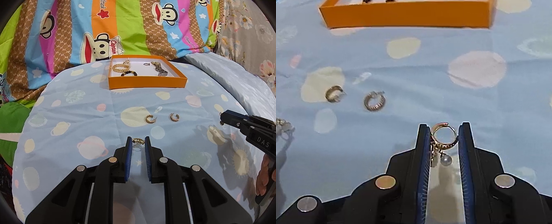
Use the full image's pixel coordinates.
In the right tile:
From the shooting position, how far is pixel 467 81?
203 mm

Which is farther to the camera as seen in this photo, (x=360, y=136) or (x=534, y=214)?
(x=360, y=136)

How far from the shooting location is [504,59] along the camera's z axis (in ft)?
0.68

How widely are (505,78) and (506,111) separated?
0.03 m

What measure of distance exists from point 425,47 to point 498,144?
4.85 inches

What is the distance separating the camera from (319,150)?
0.20 meters

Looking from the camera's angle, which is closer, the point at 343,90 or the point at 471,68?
the point at 471,68

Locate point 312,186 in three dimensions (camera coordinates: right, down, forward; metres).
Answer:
(-0.078, 0.058, 0.180)

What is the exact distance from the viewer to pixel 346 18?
28.6 centimetres

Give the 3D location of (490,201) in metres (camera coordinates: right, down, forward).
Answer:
(0.022, 0.028, 0.073)

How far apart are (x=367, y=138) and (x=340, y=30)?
0.17m

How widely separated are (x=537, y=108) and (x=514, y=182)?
0.382ft

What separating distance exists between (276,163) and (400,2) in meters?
0.20

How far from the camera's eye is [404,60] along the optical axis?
0.773 feet

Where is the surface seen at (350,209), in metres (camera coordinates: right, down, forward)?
(-0.019, 0.028, 0.069)

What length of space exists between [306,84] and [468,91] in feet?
0.55

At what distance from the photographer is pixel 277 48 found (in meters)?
0.32

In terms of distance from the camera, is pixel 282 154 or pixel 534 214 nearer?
pixel 534 214

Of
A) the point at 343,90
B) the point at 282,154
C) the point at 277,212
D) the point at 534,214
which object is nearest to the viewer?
the point at 534,214

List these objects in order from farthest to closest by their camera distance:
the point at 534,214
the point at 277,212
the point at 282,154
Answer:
the point at 282,154 > the point at 277,212 > the point at 534,214

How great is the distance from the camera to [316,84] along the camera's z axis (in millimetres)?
250

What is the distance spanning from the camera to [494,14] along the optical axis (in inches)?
9.83

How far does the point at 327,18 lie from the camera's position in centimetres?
29.5
